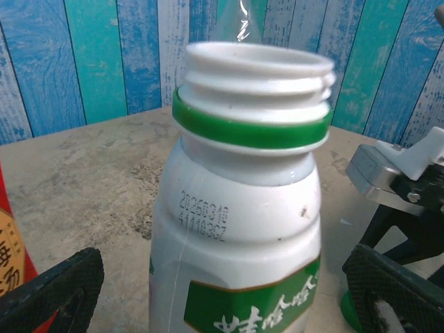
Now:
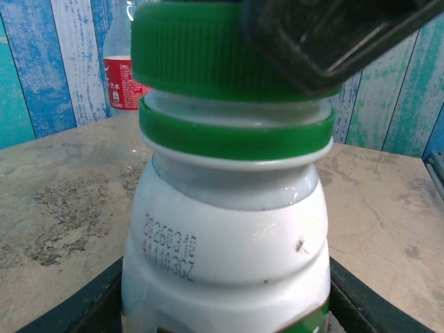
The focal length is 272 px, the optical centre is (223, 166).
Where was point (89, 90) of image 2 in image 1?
[177, 72]
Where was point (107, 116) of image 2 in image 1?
hidden
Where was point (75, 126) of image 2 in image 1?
[160, 106]
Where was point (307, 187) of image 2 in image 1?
moved
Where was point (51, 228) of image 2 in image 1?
[148, 204]
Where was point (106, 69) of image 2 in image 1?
hidden
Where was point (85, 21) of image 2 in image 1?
[183, 5]
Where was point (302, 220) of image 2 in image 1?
moved
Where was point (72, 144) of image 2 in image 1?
[159, 124]
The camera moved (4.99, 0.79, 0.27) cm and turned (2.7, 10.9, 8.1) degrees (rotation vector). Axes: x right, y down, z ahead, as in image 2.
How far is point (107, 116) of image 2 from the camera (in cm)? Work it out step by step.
Match in image 1: hidden, so can't triangulate
Estimated depth: about 70.7 cm
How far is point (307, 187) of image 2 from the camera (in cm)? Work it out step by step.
Match in image 1: it moved, so can't triangulate
Estimated depth: about 6.4 cm
